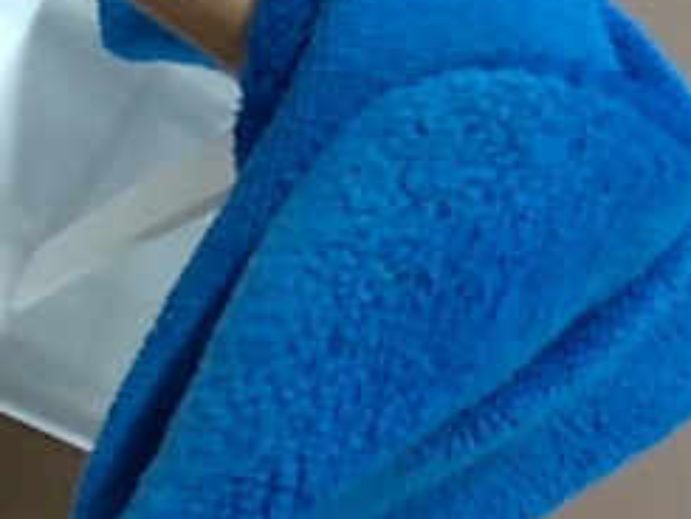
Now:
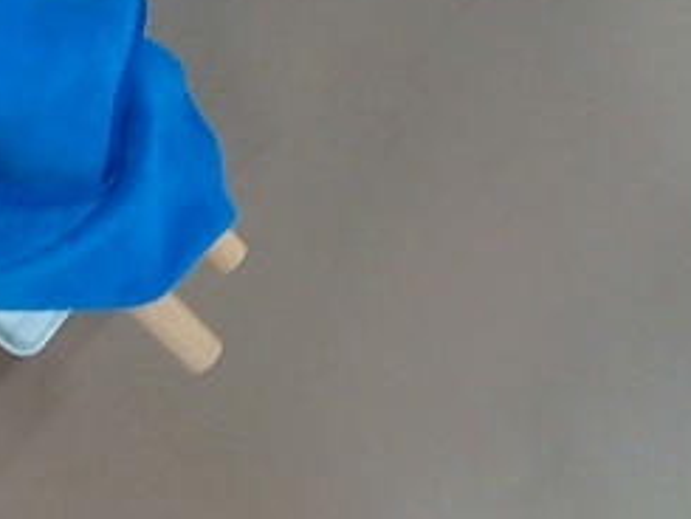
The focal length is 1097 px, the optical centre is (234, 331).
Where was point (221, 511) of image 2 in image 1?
out of view
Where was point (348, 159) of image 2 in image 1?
hidden
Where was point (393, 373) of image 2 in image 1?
out of view
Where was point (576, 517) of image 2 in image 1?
out of view
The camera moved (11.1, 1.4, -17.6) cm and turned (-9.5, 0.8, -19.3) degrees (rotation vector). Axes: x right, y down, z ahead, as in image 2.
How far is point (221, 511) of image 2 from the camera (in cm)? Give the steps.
Match in image 1: out of view, so can't triangulate
Depth by eye ≈ 54.5 cm
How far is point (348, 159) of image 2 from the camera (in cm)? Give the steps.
Match in image 1: hidden, so can't triangulate
Depth by eye ≈ 55.4 cm
